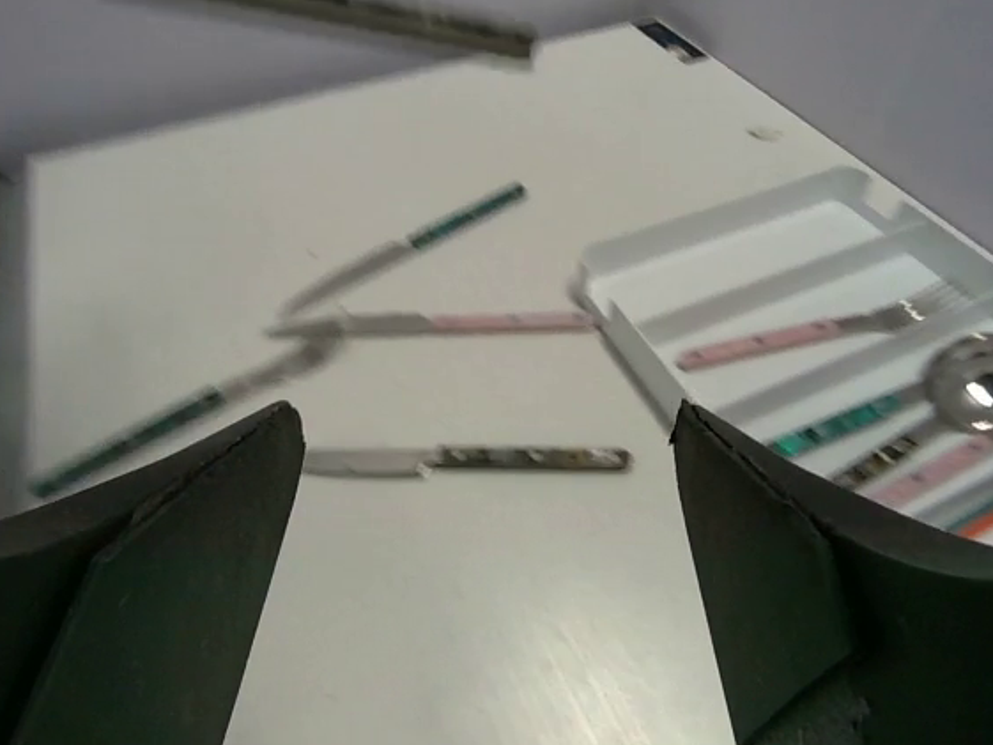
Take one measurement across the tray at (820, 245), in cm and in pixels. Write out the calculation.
Physical size: about 27.9 cm
Opposite edges: (615, 349), (992, 257)
Size in the image = sqrt((992 - 615)^2 + (349 - 257)^2) = 388 px
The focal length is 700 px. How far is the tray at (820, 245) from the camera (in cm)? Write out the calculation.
Depth = focal length * physical size / size in the image = 700 * 27.9 / 388 = 50.3 cm
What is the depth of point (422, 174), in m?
0.63
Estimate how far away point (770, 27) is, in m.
0.69
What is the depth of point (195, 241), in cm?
56.5
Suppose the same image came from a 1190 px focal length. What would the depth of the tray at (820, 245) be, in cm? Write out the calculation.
Depth = focal length * physical size / size in the image = 1190 * 27.9 / 388 = 85.6 cm
